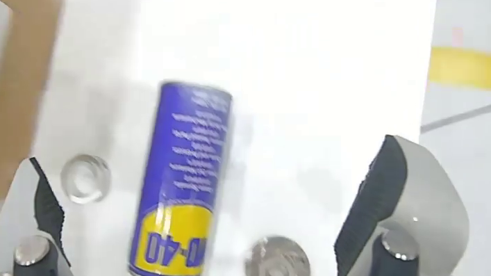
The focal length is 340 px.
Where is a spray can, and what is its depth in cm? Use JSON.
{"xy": [178, 192], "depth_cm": 26.2}
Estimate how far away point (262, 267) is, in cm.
29.8
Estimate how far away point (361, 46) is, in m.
0.307
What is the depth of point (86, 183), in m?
0.338
